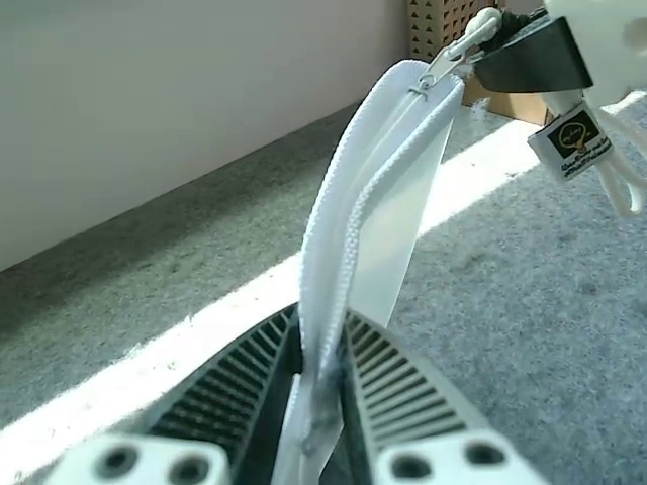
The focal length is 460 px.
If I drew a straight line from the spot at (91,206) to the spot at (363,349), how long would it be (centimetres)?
46.8 centimeters

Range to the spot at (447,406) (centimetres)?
8.8 centimeters

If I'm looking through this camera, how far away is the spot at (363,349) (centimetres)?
11.3 centimeters

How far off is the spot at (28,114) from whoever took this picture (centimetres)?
42.5 centimeters

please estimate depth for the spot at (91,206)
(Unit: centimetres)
49.6 centimeters

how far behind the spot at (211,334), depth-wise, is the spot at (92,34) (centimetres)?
7.3 centimeters

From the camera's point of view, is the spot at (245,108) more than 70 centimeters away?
no

